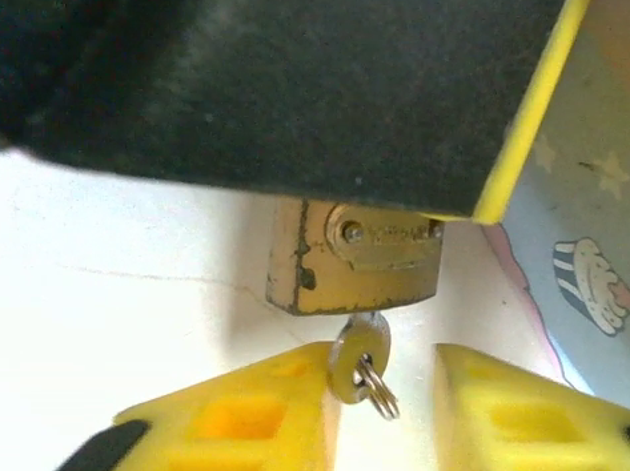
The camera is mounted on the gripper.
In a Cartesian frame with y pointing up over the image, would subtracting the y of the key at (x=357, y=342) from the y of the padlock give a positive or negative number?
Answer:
Positive.
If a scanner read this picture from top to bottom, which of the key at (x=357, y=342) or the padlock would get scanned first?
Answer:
The padlock.
